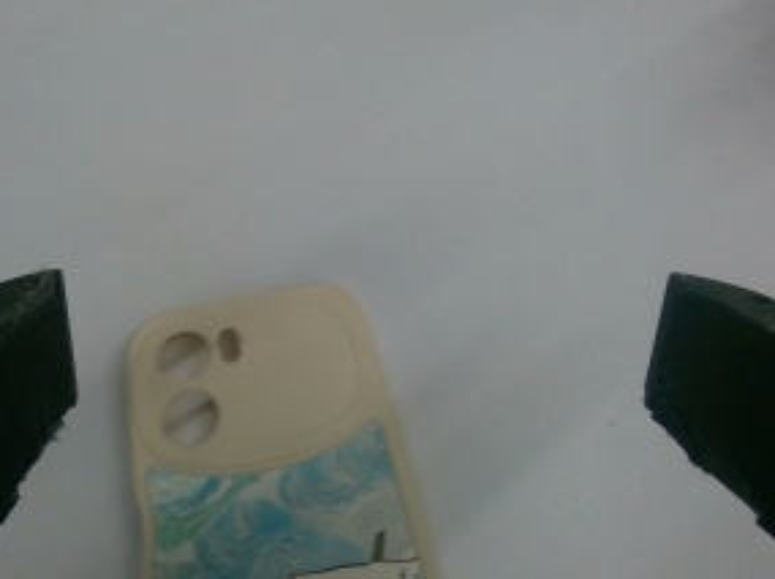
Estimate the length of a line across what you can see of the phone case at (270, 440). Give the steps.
Real size ≈ 8.5 cm
Edges: (130, 455), (398, 428)
Apparent size = √((398 - 130)² + (455 - 428)²) = 269 px
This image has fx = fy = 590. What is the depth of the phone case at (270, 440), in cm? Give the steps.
Distance from the camera = focal length · real size / apparent size = 590 · 8.5 / 269 = 18.6 cm
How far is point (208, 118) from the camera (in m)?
0.275
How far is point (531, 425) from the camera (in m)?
0.200
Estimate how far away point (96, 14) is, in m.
0.315
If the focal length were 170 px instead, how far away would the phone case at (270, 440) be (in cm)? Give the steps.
Distance from the camera = focal length · real size / apparent size = 170 · 8.5 / 269 = 5.4 cm
